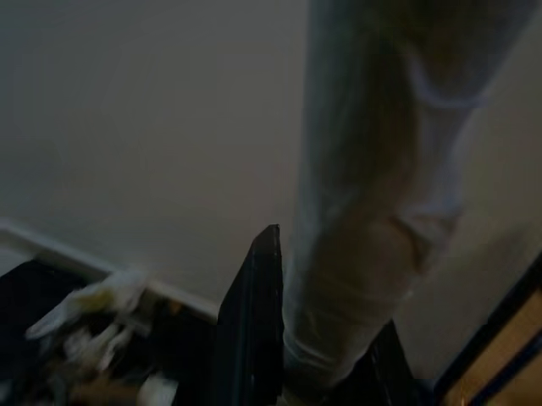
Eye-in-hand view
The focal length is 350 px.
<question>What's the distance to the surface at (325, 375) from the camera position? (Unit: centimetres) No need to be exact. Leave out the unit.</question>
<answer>7</answer>
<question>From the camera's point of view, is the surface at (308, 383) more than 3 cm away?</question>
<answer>Yes.</answer>
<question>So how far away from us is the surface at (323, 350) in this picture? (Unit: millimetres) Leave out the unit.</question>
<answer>65</answer>
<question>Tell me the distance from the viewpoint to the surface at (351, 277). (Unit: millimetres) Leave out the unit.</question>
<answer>62</answer>
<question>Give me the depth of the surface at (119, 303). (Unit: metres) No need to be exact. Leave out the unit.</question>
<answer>0.86</answer>
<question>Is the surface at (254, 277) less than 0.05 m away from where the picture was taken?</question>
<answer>No.</answer>
